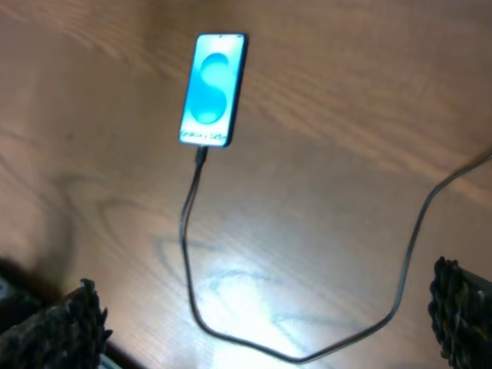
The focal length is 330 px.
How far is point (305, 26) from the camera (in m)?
0.43
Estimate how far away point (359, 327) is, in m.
0.38
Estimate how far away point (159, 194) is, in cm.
47.2
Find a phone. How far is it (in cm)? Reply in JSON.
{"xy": [220, 49], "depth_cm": 45.5}
